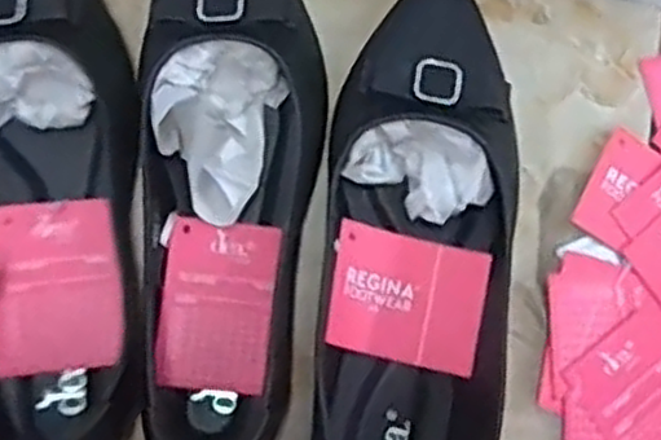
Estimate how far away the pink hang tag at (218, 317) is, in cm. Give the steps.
Endpoints: (232, 225), (212, 391)
Real size ≈ 7.4 cm
Size in the image = √((232 - 212)² + (391 - 225)²) = 167 px
Focal length ≈ 920 px
Distance from the camera = focal length · real size / size in the image = 920 · 7.4 / 167 = 40.8 cm
